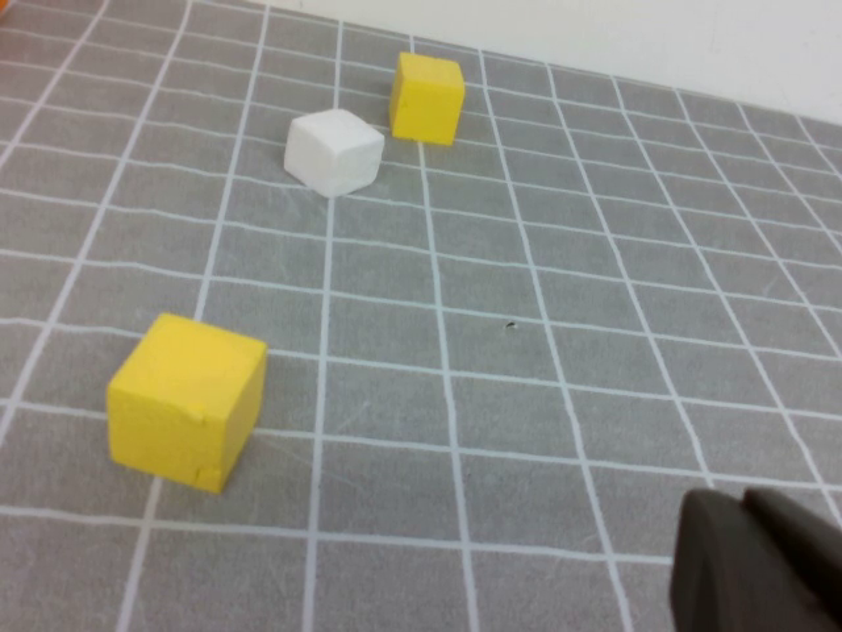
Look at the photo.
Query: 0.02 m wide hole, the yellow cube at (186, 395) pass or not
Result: No
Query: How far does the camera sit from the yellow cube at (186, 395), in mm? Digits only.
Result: 227
